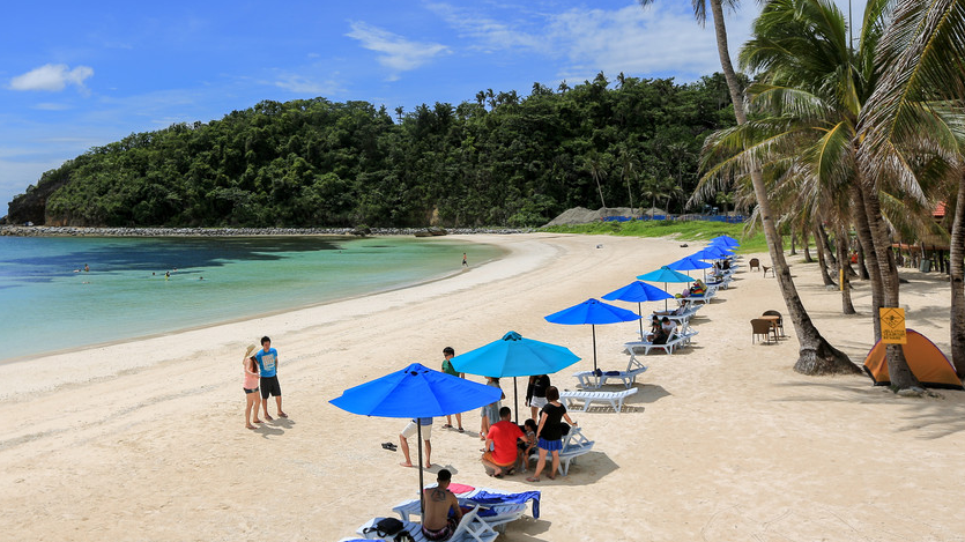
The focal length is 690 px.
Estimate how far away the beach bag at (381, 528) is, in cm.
590.2
